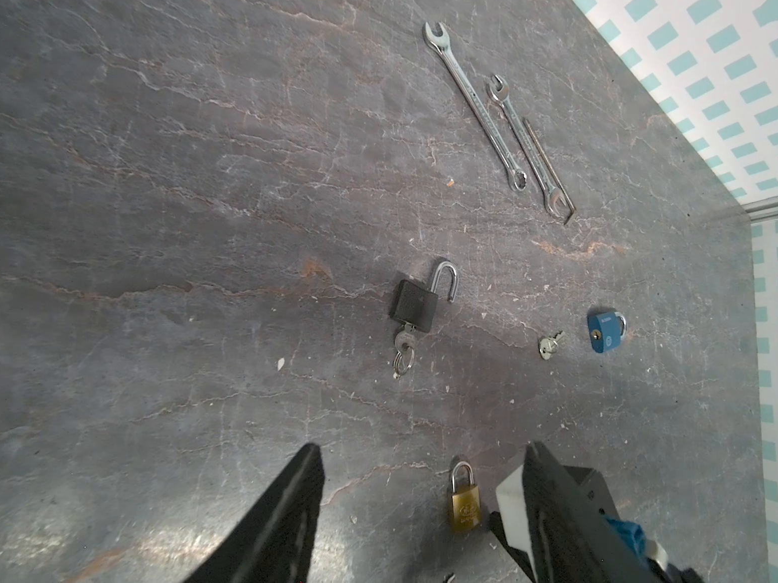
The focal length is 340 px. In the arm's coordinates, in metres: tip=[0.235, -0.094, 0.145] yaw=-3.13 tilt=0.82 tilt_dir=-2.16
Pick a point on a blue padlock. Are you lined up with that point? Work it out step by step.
Blue padlock: at (606, 325)
Going straight down, the gripper lands at: (301, 397)
Error right in the picture ~ 0.313 m
Error up in the picture ~ 0.046 m
Picture right, in the arm's axes = (cos(yaw), sin(yaw)) = (cos(-3.13), sin(-3.13)) = (-1.000, -0.012)
Picture up, in the arm's axes = (-sin(yaw), cos(yaw)) = (0.012, -1.000)
Move = error right * picture right + error up * picture up = 0.313 * (-1.000, -0.012) + 0.046 * (0.012, -1.000) = (-0.312, -0.050) m
Target = tip + move = (0.235, -0.094) + (-0.312, -0.050) = (-0.077, -0.144) m
Distance to move = sqrt((-0.312)**2 + (-0.050)**2) = 0.316 m
Lined up (within 0.02 m)? 0.316 >= 0.02, so no
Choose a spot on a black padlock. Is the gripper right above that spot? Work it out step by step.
Black padlock: at (416, 302)
Going straight down, the gripper lands at: (301, 397)
Error right in the picture ~ 0.078 m
Error up in the picture ~ 0.059 m
Picture right, in the arm's axes = (cos(yaw), sin(yaw)) = (cos(-3.13), sin(-3.13)) = (-1.000, -0.012)
Picture up, in the arm's axes = (-sin(yaw), cos(yaw)) = (0.012, -1.000)
Move = error right * picture right + error up * picture up = 0.078 * (-1.000, -0.012) + 0.059 * (0.012, -1.000) = (-0.077, -0.060) m
Target = tip + move = (0.235, -0.094) + (-0.077, -0.060) = (0.158, -0.154) m
Distance to move = sqrt((-0.077)**2 + (-0.060)**2) = 0.098 m
Lined up (within 0.02 m)? 0.098 >= 0.02, so no
